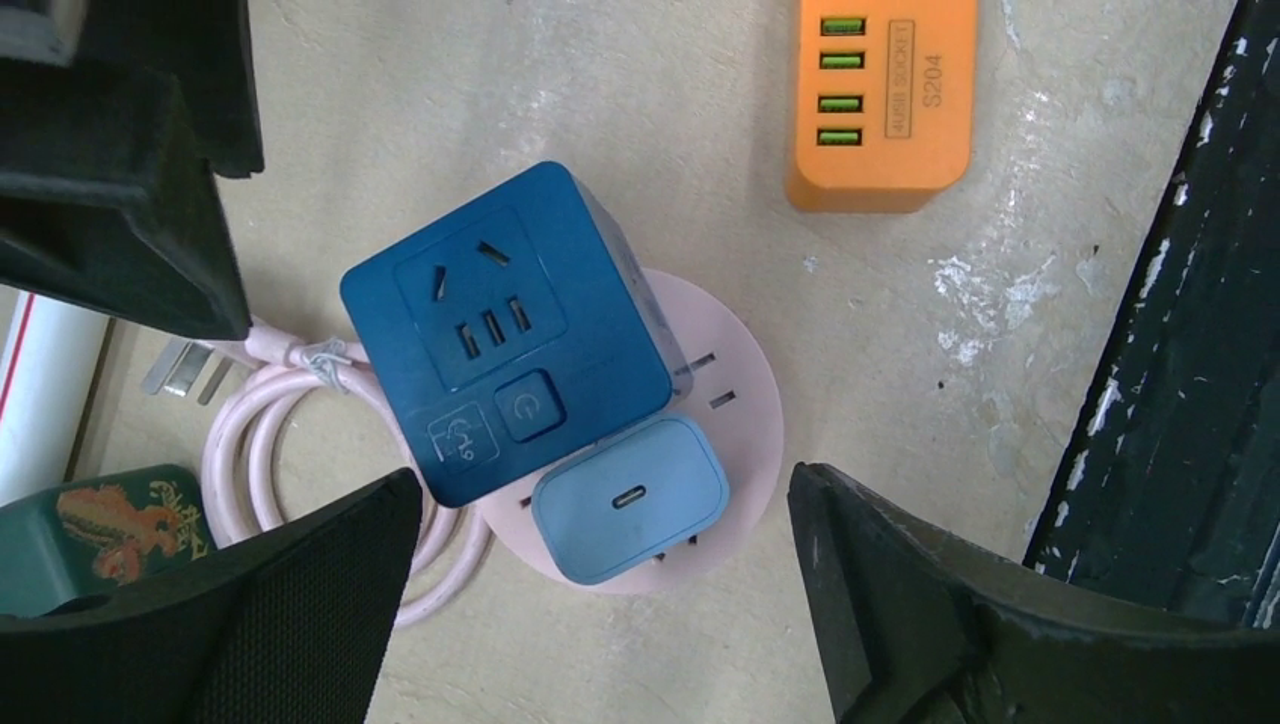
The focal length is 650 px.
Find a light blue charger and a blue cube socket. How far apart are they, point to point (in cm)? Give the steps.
Light blue charger: at (633, 496), depth ≈ 14.3 cm
Blue cube socket: at (504, 309), depth ≈ 13.8 cm
Gap in the image plane ≈ 4.9 cm
Depth gap = 14.3 - 13.8 = 0.5 cm
Total distance = √(gap in the image plane² + depth gap²) = √(4.9² + 0.5²) = 4.9 cm
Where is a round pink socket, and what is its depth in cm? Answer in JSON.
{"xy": [735, 385], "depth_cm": 19.3}
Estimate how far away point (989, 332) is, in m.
0.21
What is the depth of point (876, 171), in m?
0.18
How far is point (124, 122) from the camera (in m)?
0.08
